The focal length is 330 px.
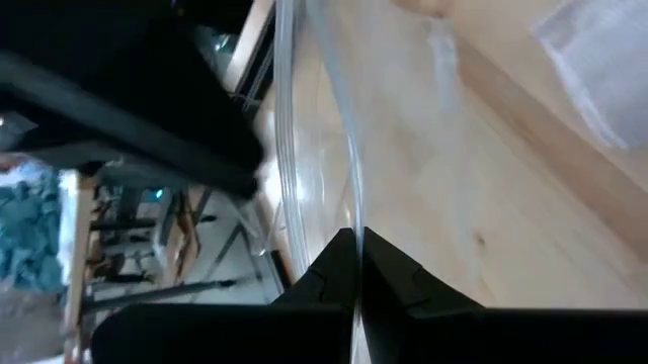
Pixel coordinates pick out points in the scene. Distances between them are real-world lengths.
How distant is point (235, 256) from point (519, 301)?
105.91 inches

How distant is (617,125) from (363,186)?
0.243m

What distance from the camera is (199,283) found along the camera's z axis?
2.718 meters

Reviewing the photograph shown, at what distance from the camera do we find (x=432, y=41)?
13.16 inches

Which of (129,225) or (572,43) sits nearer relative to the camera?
(572,43)

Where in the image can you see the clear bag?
(349, 192)

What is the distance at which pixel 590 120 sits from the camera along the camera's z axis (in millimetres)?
232

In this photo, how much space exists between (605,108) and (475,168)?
101mm

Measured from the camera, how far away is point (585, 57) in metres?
0.234

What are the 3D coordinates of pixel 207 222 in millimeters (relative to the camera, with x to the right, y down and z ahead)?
(-1178, 373, 3223)

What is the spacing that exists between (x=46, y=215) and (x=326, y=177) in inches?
74.70

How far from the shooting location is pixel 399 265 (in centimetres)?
7.6

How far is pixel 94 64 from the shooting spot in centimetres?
6.9

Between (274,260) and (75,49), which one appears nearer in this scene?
(75,49)

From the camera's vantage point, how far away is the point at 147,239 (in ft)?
10.457

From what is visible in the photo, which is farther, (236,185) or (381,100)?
(381,100)

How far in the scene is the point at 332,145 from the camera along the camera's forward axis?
45.1 cm

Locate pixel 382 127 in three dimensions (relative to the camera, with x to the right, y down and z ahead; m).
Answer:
(0.065, -0.067, 0.384)
